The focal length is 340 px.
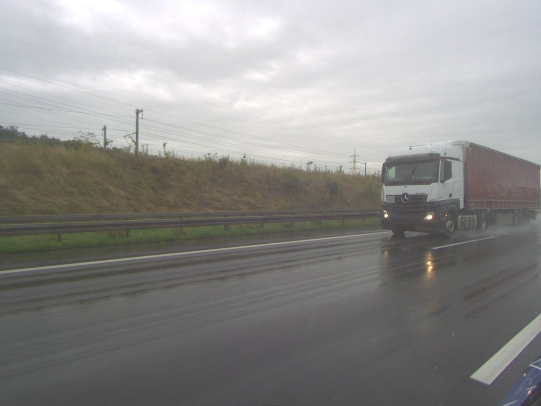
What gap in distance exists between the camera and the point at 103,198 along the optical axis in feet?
49.1

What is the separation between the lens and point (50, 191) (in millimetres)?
13990

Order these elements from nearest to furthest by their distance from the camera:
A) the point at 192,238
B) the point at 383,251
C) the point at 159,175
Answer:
1. the point at 383,251
2. the point at 192,238
3. the point at 159,175

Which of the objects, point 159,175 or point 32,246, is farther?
point 159,175

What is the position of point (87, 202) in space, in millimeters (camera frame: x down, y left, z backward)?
(-2, 7694, -14124)

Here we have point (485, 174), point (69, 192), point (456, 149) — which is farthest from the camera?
point (485, 174)

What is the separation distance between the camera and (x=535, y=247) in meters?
10.8

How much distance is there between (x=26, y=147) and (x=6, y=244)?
32.3 ft

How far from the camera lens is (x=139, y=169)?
61.2 ft

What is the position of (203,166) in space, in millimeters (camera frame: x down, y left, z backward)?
(-2270, 4387, -22021)

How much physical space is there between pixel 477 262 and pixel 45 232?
11542 millimetres

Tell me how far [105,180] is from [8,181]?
3801mm

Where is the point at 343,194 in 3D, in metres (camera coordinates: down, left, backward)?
(-0.66, -5.71, -26.39)

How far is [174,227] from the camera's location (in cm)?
1267

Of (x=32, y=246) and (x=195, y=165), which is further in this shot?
(x=195, y=165)

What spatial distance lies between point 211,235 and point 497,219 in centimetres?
1398

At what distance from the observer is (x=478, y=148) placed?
49.2 feet

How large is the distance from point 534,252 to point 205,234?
34.6ft

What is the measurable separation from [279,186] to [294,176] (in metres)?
1.42

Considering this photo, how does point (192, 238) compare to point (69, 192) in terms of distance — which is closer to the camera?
point (192, 238)

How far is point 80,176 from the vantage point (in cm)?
1569

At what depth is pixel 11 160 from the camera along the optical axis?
14849mm

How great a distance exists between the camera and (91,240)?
1043 centimetres
